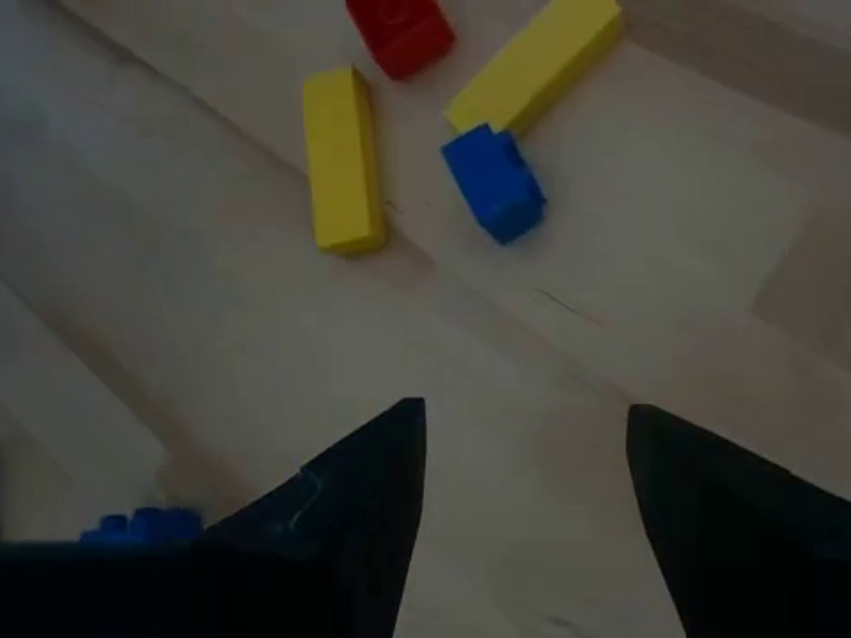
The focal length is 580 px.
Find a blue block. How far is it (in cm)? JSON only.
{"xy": [491, 178], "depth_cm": 19.2}
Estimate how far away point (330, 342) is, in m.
0.240
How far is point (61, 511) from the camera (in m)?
0.272
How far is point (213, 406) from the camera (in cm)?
25.3
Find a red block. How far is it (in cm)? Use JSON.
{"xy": [399, 32], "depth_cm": 22.1}
